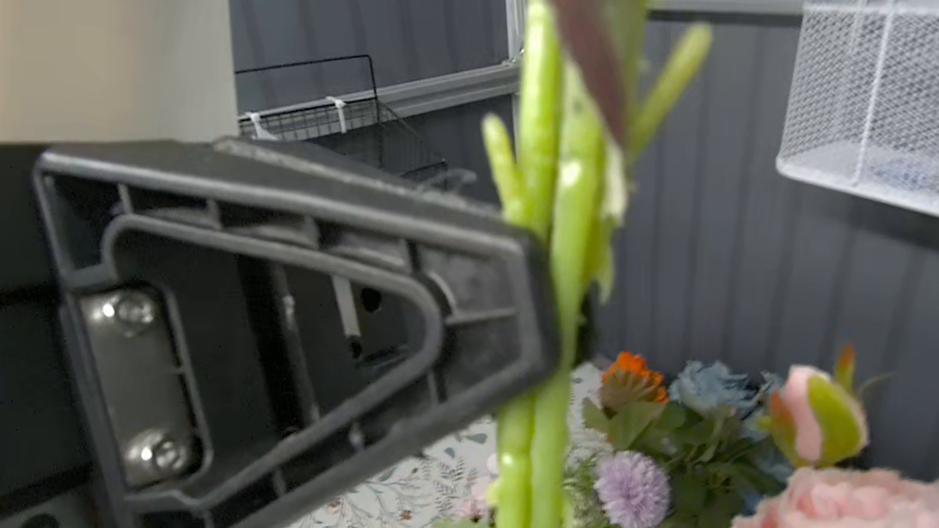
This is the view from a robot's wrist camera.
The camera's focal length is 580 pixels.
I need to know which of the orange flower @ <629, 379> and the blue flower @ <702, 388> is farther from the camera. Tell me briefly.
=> It would be the orange flower.
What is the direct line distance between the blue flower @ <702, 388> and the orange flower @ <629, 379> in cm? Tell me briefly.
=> ~12.1 cm
